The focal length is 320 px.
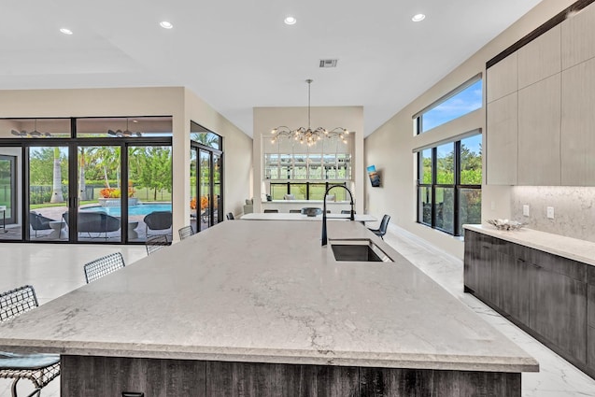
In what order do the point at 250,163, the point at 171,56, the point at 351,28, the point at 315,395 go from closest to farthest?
the point at 315,395 < the point at 351,28 < the point at 171,56 < the point at 250,163

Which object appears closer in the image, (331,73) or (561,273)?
(561,273)

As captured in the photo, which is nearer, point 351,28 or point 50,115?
point 351,28

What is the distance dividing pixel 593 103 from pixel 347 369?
111 inches

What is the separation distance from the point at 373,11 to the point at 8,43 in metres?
5.43

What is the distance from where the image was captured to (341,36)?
415cm

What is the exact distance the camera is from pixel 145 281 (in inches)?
53.2

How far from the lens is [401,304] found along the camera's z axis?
110 cm

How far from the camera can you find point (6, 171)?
264 inches

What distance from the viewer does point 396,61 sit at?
4.91 m

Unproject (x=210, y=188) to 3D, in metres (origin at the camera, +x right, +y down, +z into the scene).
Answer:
(-2.29, -0.27, 8.33)

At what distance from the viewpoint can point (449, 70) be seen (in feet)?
17.5

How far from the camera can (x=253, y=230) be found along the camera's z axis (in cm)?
283

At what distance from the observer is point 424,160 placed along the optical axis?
282 inches

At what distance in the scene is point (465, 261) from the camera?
363 centimetres

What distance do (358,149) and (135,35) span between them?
199 inches

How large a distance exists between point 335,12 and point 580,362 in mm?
3803

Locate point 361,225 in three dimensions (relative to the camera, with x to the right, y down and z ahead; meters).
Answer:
(0.63, 0.27, 3.11)

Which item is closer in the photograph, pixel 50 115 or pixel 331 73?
pixel 331 73

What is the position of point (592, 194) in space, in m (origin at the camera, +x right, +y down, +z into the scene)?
(2.46, -0.03, 2.64)

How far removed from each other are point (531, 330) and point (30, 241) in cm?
858

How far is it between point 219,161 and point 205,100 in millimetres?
2131

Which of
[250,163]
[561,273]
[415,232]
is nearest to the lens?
[561,273]
